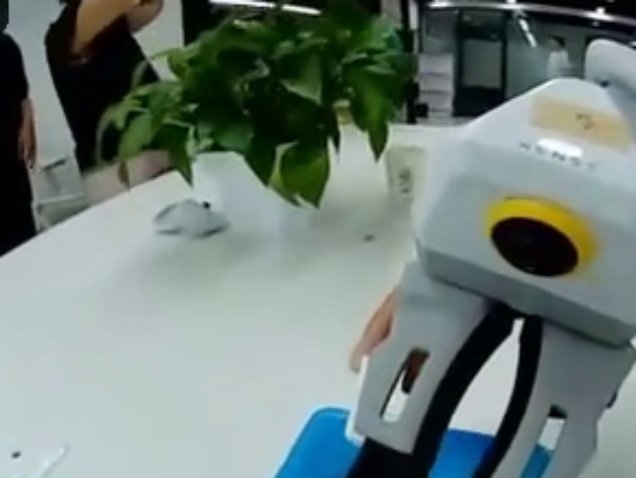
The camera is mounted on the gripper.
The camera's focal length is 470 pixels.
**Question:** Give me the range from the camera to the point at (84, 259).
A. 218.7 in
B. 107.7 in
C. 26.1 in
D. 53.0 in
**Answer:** C

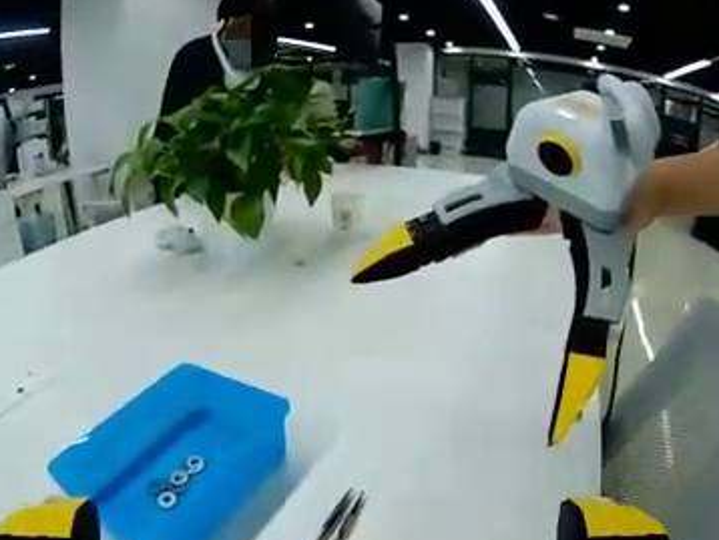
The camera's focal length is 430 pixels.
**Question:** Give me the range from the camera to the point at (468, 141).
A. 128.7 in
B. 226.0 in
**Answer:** B

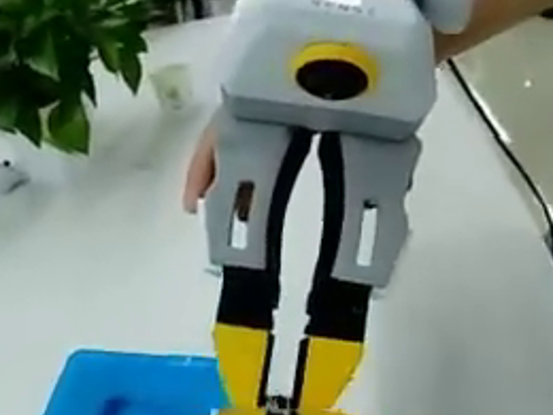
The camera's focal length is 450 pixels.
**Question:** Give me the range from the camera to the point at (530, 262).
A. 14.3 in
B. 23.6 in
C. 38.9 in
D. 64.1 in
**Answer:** A

